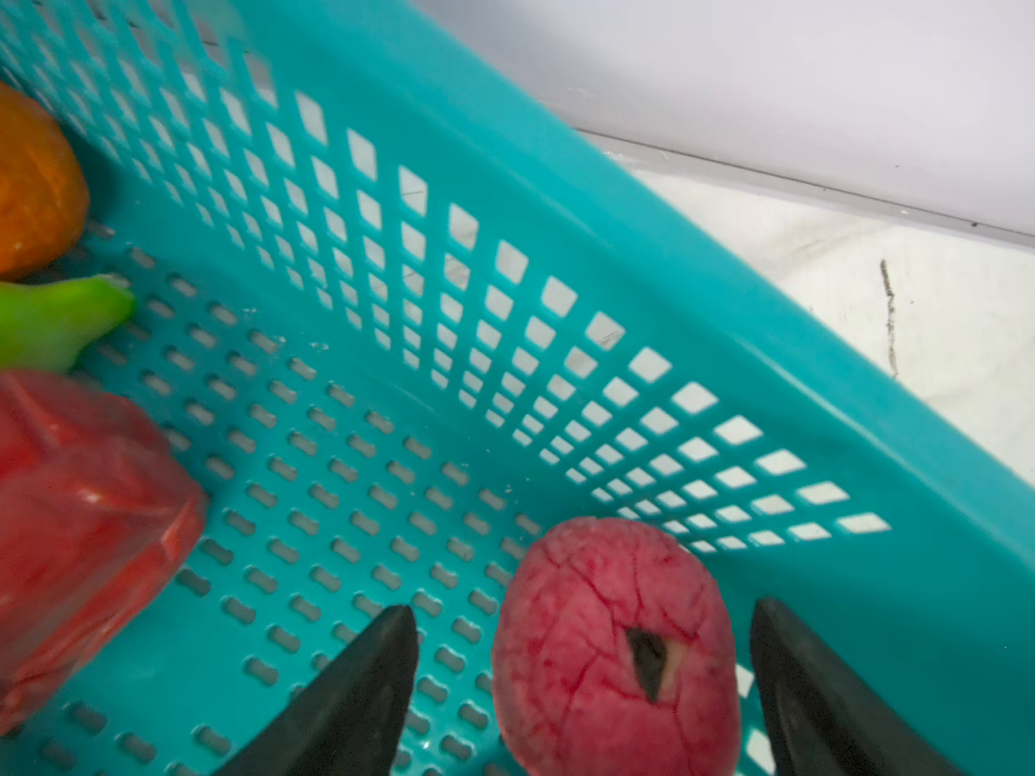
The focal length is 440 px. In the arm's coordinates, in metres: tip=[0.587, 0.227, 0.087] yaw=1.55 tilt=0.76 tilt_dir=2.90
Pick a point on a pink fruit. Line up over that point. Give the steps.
Pink fruit: at (612, 645)
Spot straight below the gripper: (574, 624)
Offset right in the image ≈ 0.007 m
Offset up in the image ≈ -0.004 m
Image right, in the arm's axes = (cos(yaw), sin(yaw)) = (cos(1.55), sin(1.55)) = (0.021, 1.000)
Image up, in the arm's axes = (-sin(yaw), cos(yaw)) = (-1.000, 0.021)
Move = offset right × image right + offset up × image up = 0.007 × (0.021, 1.000) + (-0.004) × (-1.000, 0.021) = (0.004, 0.007) m
Target = tip + move = (0.587, 0.227) + (0.004, 0.007) = (0.591, 0.234) m
Distance to move = √(0.004² + 0.007²) = 0.008 m
Lined up to begin with (within 0.02 m)? 0.008 < 0.02, so yes
